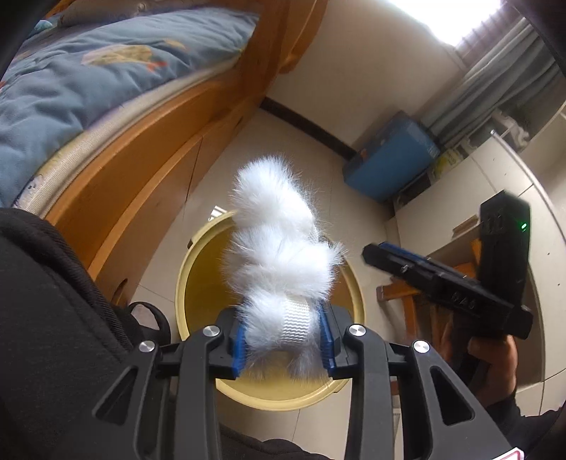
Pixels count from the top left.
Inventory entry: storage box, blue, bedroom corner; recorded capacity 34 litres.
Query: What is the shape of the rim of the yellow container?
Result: The rim of the yellow container is round.
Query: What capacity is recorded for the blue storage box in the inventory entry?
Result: The recorded capacity is 34 litres.
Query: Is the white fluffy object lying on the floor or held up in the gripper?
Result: Held up in the gripper
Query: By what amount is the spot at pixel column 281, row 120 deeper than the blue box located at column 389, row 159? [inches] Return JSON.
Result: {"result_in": 6.7}
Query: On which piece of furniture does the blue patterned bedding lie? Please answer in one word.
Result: Bed
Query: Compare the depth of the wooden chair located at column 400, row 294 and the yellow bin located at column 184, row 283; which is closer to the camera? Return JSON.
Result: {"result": "yellow bin"}
